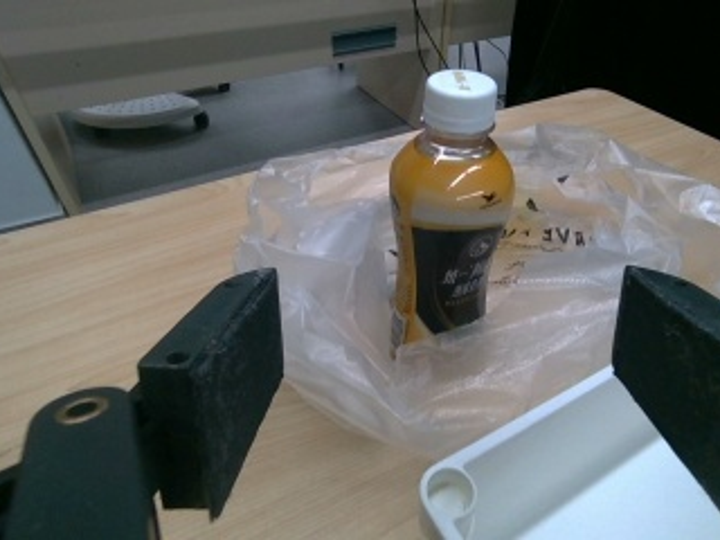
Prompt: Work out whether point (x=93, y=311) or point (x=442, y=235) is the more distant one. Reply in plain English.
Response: Of the pair point (x=93, y=311) and point (x=442, y=235), the one farther out is point (x=93, y=311).

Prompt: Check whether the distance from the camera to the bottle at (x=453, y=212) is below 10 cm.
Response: No

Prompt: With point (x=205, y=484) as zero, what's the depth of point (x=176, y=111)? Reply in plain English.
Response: With point (x=205, y=484) set to zero depth, point (x=176, y=111) sits at 170.7 cm.

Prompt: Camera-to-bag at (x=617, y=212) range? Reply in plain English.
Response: The camera's distance to the bag at (x=617, y=212) comes out to 33.6 cm.

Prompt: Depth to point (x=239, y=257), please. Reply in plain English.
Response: From the viewpoint of this photo, point (x=239, y=257) is 23.9 cm away.

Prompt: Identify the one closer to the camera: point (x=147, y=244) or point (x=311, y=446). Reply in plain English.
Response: In the depth comparison of point (x=147, y=244) and point (x=311, y=446), the closer one is point (x=311, y=446).

